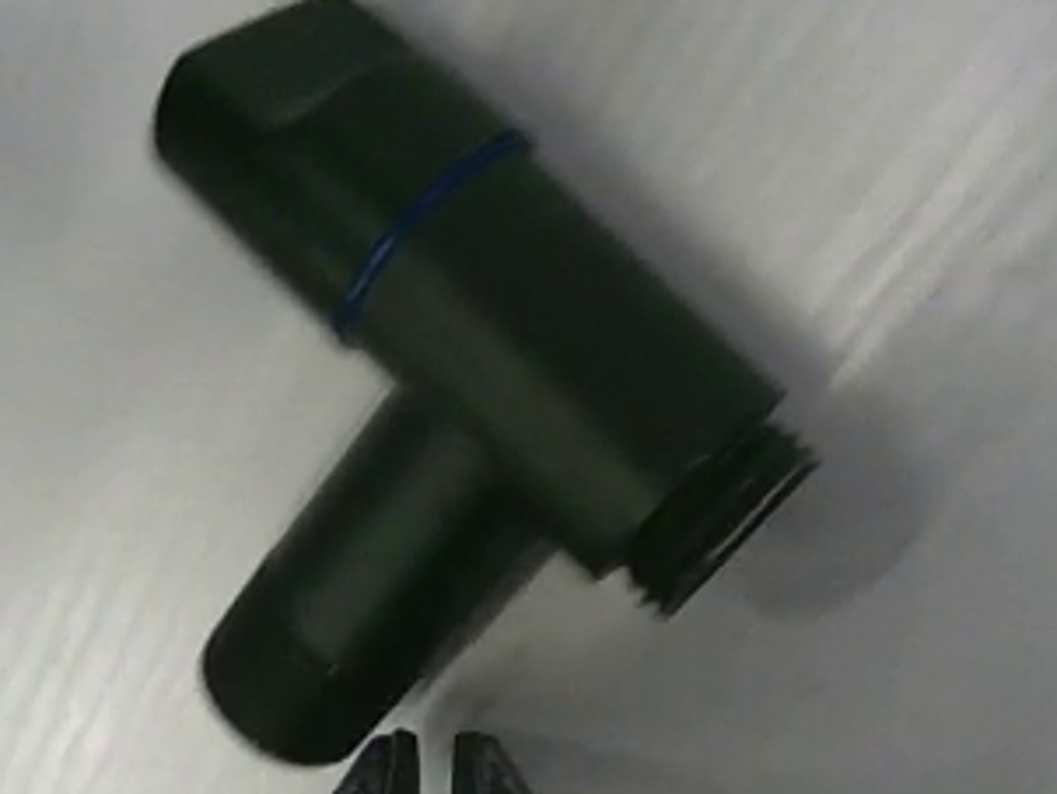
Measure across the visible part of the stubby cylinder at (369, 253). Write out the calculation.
Real span: about 5.5 cm
Endpoints: (266, 19), (515, 586)
Apparent span = sqrt((515 - 266)^2 + (586 - 19)^2) = 619 px
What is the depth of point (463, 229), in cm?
11.3
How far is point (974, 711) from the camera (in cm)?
12.5
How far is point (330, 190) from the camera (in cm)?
11.5
